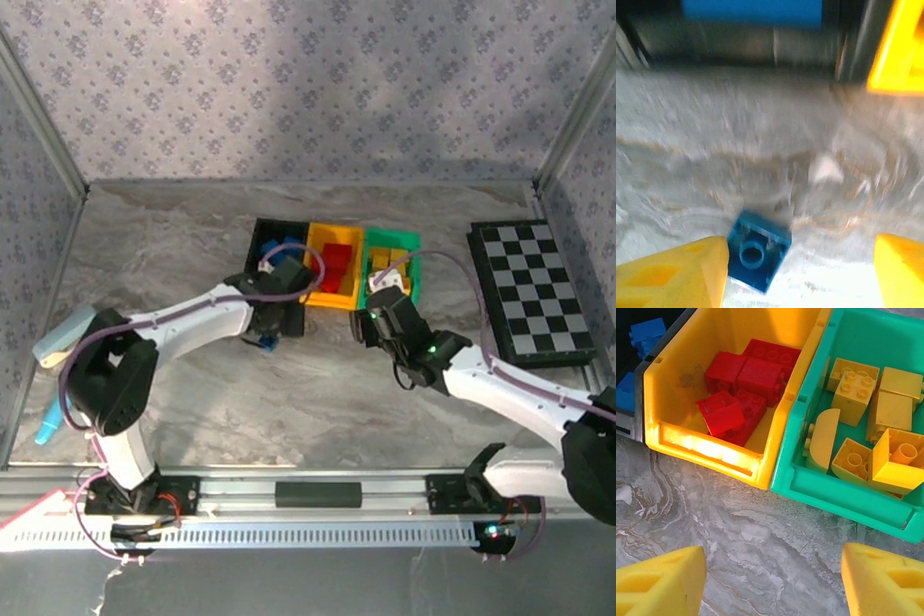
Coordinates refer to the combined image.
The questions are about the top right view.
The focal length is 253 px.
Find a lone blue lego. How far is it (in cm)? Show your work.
Pixel: (758, 250)
Edge pixels: (727, 236), (781, 263)
Size in the image = sqrt((781 - 727)^2 + (263 - 236)^2) = 60 px
Actual size: about 3.2 cm
Distance = focal length * actual size / size in the image = 253 * 3.2 / 60 = 13.5 cm
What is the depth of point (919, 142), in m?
0.15
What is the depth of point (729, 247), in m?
0.13
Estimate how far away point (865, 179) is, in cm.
15.5
